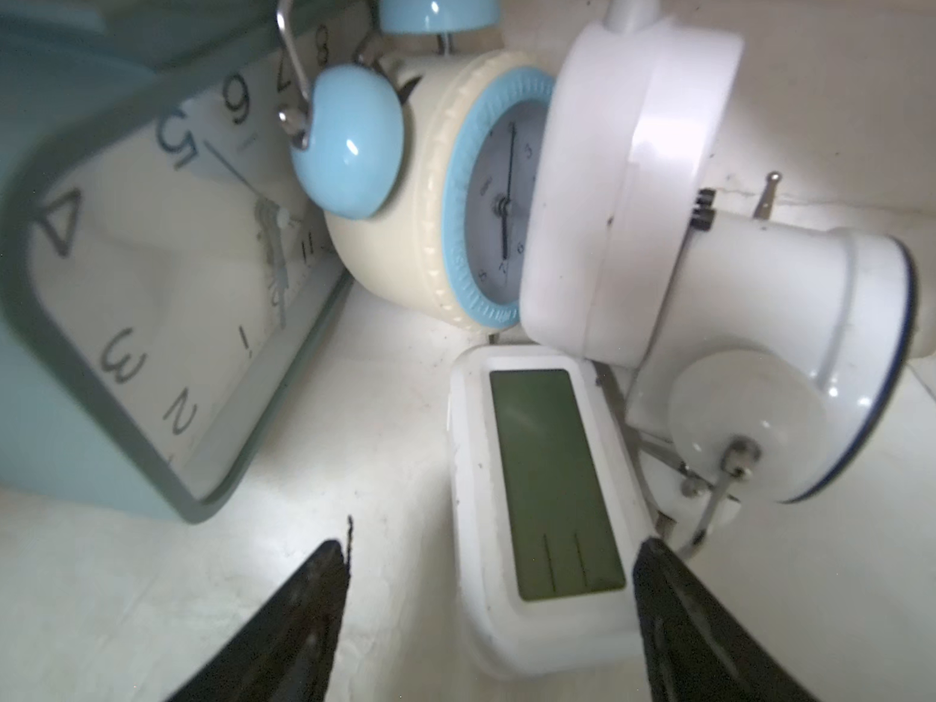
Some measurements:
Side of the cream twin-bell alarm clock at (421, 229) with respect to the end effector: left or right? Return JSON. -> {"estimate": "left"}
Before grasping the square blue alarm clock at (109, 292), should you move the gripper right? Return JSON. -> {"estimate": false}
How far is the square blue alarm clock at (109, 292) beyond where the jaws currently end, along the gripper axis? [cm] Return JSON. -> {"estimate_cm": 0.7}
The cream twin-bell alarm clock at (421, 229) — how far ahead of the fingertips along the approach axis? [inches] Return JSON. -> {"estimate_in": 1.9}
